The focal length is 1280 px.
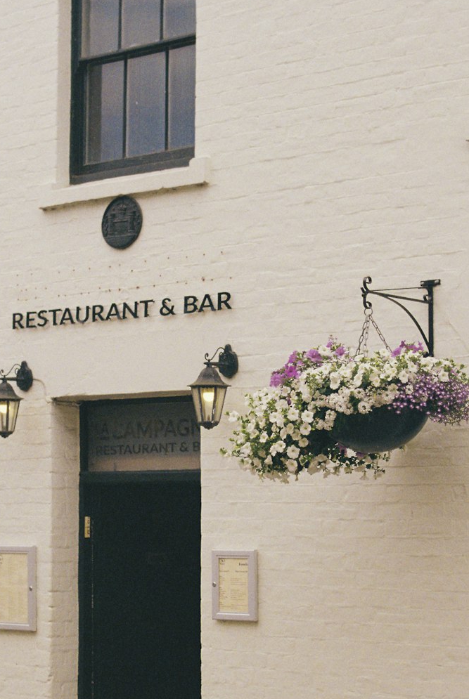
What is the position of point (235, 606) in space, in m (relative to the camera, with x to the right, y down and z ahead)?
(0.01, 1.59, 7.83)

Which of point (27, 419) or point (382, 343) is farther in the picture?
point (27, 419)

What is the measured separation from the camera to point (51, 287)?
899 centimetres

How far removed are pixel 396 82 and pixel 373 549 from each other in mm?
2728

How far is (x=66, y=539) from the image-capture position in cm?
889

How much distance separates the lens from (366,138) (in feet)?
25.1

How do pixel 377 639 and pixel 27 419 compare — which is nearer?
pixel 377 639

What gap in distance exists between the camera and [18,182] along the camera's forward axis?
9.27 m

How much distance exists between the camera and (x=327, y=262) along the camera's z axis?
25.3 ft

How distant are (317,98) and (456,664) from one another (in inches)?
136

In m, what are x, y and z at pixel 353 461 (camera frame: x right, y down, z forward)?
(0.65, 0.61, 6.99)

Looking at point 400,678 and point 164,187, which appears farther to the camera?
point 164,187

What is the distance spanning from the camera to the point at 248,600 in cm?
776

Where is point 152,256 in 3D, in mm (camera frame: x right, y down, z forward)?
(-548, -617, 8516)

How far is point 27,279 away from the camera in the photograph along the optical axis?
29.9ft

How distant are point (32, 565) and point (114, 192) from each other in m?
2.64

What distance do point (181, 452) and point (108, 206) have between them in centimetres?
175

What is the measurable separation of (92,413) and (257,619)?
7.00 ft

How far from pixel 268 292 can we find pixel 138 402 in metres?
1.44

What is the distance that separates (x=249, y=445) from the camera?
6828 mm

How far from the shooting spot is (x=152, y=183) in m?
8.47
